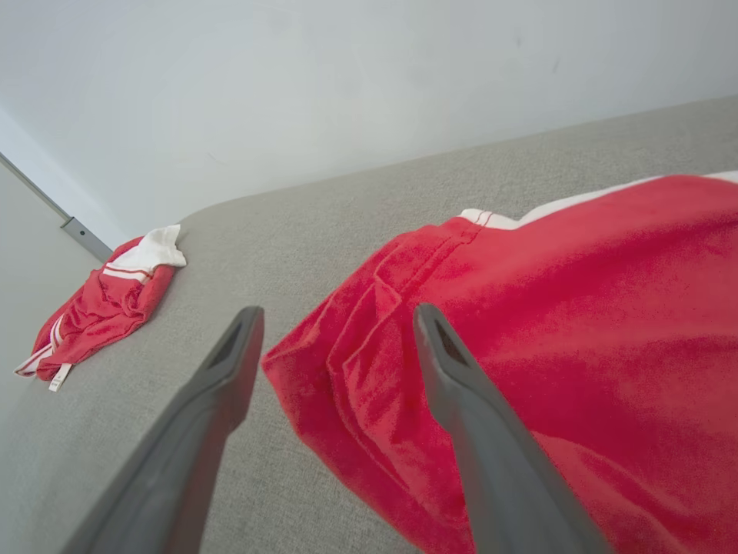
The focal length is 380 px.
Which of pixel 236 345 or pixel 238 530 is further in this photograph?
pixel 238 530

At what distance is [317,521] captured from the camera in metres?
0.167

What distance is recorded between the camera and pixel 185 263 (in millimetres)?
433

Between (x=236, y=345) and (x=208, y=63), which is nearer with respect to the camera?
(x=236, y=345)

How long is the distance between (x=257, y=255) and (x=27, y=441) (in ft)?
1.005

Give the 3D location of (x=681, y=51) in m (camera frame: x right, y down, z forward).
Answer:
(0.301, -0.218, 0.375)

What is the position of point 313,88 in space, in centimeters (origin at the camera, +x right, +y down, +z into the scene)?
(-7.9, -26.6, 54.5)

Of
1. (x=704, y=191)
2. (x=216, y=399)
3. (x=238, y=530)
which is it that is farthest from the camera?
(x=238, y=530)

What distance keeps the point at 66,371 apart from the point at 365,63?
51.3cm

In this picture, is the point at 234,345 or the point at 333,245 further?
the point at 333,245

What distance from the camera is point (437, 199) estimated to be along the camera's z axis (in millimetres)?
305

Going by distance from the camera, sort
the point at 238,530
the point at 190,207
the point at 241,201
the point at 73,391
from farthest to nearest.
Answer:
the point at 190,207 → the point at 241,201 → the point at 73,391 → the point at 238,530

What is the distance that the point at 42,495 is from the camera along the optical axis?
28.0 centimetres

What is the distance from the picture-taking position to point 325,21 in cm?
47.8

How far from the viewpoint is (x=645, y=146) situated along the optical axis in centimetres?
25.1

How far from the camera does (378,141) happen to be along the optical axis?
22.35 inches

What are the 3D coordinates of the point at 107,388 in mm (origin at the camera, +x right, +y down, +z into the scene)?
(-242, 103, 326)

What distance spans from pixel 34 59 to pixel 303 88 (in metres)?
0.601

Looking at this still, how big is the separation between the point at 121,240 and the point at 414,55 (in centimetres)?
102.5

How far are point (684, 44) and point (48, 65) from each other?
39.22 inches

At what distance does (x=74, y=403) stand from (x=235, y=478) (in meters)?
0.255

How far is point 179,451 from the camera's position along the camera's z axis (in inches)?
2.50

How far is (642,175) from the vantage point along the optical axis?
23.1 cm
